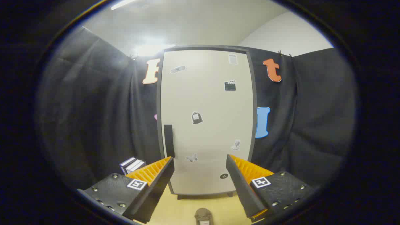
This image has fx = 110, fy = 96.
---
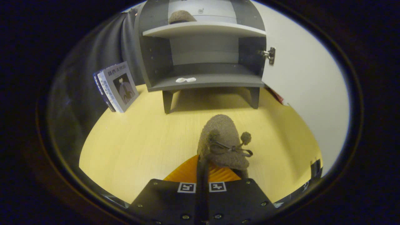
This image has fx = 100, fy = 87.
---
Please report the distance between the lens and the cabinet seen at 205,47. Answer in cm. 40.1 centimeters.
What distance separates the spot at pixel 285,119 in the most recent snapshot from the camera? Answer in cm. 30.6 centimeters.
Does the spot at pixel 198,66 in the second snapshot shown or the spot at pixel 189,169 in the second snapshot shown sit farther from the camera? The spot at pixel 198,66 in the second snapshot shown.
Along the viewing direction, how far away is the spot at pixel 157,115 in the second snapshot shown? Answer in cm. 35.0 centimeters.
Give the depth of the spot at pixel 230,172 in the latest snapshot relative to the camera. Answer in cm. 9.0 centimeters.
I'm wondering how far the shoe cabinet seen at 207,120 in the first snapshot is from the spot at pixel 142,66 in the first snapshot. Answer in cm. 107.9 centimeters.
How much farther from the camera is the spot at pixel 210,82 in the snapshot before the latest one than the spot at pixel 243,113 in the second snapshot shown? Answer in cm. 6.0 centimeters.
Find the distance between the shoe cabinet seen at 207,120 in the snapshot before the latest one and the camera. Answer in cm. 40.3 centimeters.
